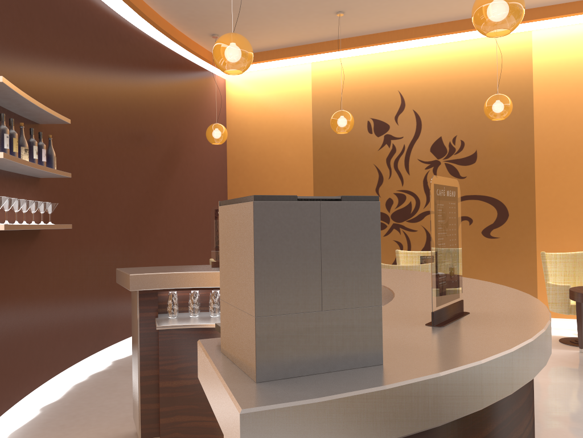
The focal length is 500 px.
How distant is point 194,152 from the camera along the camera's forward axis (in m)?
7.47

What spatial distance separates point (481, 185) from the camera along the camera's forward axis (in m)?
6.89

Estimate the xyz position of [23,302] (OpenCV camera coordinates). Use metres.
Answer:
(-2.04, 0.63, 3.84)

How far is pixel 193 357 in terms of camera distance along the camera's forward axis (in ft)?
9.51

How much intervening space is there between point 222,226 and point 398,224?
21.1 ft

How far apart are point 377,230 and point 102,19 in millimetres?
5353

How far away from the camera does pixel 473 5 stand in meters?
3.02

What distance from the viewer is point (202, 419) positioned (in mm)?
2898

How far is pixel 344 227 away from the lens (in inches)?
38.9

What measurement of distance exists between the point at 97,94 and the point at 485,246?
17.1ft

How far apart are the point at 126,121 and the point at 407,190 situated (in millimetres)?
3932

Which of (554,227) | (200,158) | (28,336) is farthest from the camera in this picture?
(200,158)

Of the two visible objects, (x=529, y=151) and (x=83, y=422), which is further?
(x=529, y=151)

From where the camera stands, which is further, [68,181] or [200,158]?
[200,158]

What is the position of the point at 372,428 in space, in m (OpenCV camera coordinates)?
(0.14, 0.36, 0.87)

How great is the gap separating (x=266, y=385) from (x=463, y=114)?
22.3 ft

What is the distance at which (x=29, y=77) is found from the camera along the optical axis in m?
4.02

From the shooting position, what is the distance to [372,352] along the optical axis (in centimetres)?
101

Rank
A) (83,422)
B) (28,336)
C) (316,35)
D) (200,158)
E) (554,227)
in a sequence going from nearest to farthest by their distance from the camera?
(83,422) < (28,336) < (554,227) < (316,35) < (200,158)

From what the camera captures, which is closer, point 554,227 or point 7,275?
point 7,275

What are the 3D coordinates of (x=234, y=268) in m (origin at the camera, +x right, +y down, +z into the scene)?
(-0.12, 0.10, 1.03)

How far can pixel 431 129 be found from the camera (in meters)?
7.15

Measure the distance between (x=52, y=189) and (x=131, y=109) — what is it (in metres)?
1.92
